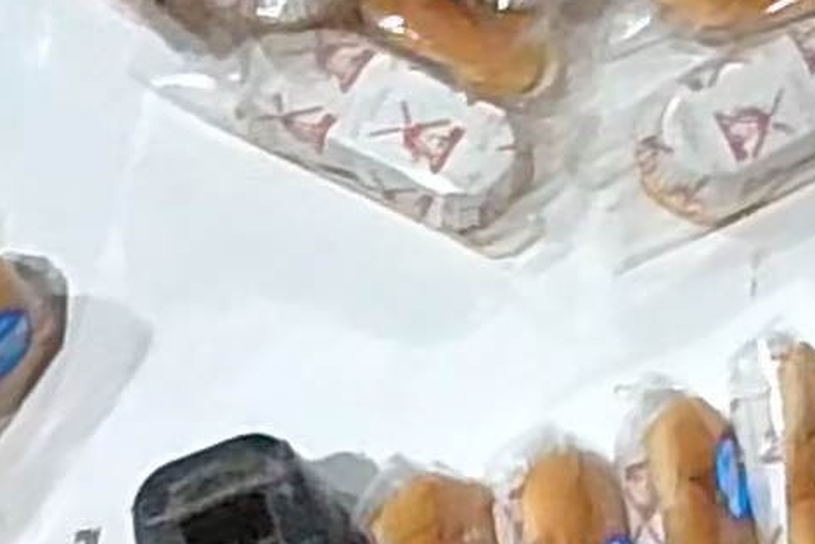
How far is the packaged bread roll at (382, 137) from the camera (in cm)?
65.6
